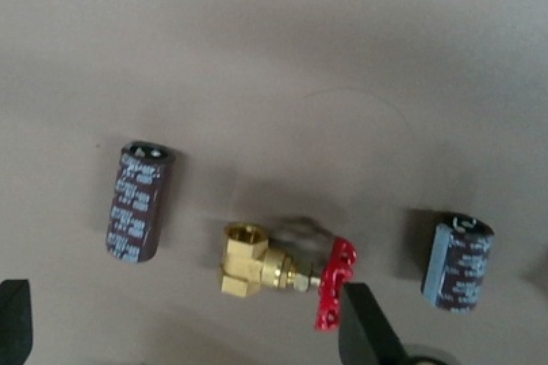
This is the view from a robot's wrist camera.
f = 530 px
The true width of the dark electrolytic capacitor located at (146, 161) is 26 millimetres.
The estimated depth of the brass valve located at (255, 265) from the camera is 290 millimetres.
Taking its longest dimension, the dark electrolytic capacitor located at (146, 161) measures about 66 millimetres.
The distance of the brass valve located at (255, 265) from the dark electrolytic capacitor located at (146, 161) is about 84 millimetres.
